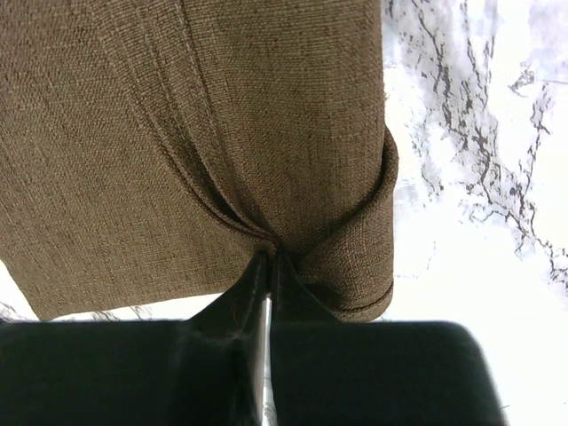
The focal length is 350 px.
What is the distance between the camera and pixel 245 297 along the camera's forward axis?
0.095 metres

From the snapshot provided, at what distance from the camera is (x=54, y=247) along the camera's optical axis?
0.145m

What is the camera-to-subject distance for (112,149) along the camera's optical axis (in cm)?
12.5

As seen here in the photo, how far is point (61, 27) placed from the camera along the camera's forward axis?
10.5cm

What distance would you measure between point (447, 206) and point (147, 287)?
0.437ft

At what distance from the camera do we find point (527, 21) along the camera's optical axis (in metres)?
0.101

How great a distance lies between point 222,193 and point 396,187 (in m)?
0.066

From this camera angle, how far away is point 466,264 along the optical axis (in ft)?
0.503

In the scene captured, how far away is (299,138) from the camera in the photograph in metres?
0.111

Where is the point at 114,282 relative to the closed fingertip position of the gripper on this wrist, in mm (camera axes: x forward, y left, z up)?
(6, 71, -11)

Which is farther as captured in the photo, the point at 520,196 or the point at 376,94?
the point at 520,196

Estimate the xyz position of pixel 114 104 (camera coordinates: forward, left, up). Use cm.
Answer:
(11.6, 5.8, 3.7)

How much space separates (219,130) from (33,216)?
0.285 feet

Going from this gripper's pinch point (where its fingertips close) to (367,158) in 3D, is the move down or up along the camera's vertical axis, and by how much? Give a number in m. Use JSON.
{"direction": "up", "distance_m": 0.038}

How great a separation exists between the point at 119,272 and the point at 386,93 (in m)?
0.131

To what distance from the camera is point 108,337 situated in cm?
3.3

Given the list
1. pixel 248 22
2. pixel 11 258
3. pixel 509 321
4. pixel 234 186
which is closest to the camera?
pixel 248 22

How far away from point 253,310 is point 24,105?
0.106 metres

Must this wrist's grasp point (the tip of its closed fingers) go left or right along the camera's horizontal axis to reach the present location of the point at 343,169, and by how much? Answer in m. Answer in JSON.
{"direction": "right", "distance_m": 0.024}

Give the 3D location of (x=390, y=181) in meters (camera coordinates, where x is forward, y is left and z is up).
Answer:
(0.117, -0.035, 0.011)

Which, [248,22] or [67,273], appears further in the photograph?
[67,273]

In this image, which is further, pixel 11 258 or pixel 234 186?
pixel 11 258

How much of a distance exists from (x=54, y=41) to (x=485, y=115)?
14.1 centimetres

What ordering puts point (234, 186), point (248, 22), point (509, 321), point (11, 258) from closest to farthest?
point (248, 22), point (234, 186), point (11, 258), point (509, 321)

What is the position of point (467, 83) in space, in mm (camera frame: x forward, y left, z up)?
(112, -59, 42)

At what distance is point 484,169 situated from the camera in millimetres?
128

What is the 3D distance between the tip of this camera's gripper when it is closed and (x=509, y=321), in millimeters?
124
